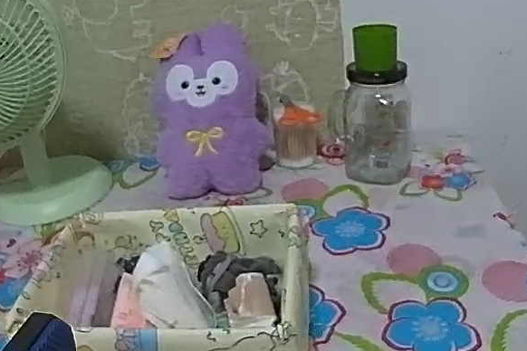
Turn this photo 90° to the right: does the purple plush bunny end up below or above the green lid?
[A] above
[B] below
[A] above

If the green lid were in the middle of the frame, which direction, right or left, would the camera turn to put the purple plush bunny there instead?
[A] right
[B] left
[B] left

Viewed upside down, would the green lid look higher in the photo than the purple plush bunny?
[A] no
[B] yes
[A] no

